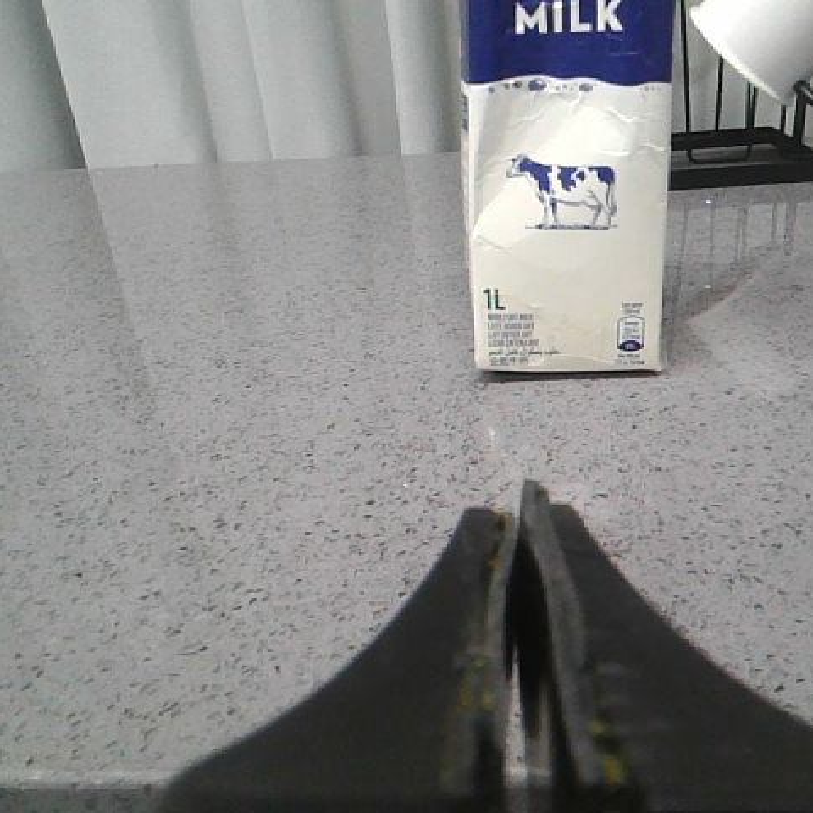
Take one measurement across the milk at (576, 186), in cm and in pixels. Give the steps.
Physical size ≈ 7.2 cm
Edge pixels: (464, 186), (666, 186)
Apparent size = 666 - 464 = 202 px
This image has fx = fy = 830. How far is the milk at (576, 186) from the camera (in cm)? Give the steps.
Distance = focal length · physical size / apparent size = 830 · 7.2 / 202 = 29.6 cm
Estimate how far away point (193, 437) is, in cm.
30.8
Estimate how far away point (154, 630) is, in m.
0.217
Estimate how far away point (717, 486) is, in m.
0.260
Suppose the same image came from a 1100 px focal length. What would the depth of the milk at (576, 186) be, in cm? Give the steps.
Distance = focal length · physical size / apparent size = 1100 · 7.2 / 202 = 39.2 cm
